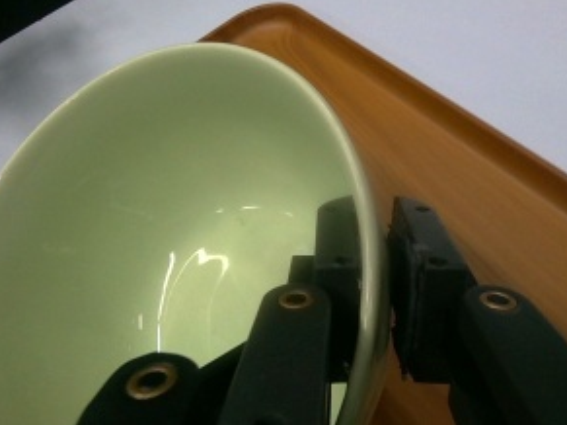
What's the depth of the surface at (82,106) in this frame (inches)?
6.3 in
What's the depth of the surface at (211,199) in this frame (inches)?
7.3 in
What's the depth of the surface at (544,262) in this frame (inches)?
5.9 in
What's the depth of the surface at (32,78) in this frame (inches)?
14.0 in
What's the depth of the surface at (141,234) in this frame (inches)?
7.4 in
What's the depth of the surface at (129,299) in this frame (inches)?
7.3 in
